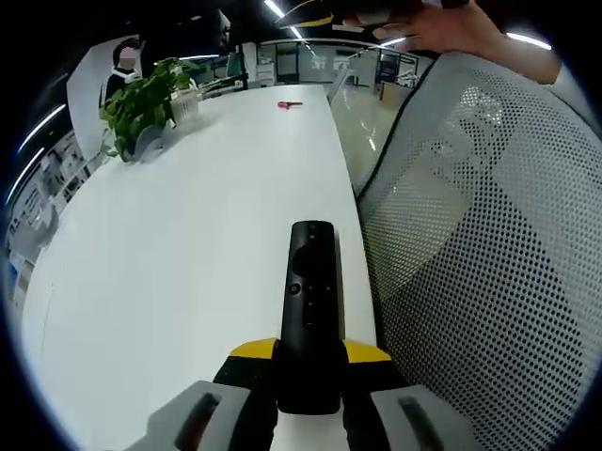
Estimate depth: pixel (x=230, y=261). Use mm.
Approximately 171 mm.
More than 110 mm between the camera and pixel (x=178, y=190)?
Yep.
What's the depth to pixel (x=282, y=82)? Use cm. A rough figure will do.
Approximately 439 cm.
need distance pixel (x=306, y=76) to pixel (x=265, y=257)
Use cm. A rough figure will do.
Approximately 620 cm.
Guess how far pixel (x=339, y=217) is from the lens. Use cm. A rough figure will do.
Approximately 20 cm.
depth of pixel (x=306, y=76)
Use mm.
Approximately 4256 mm.
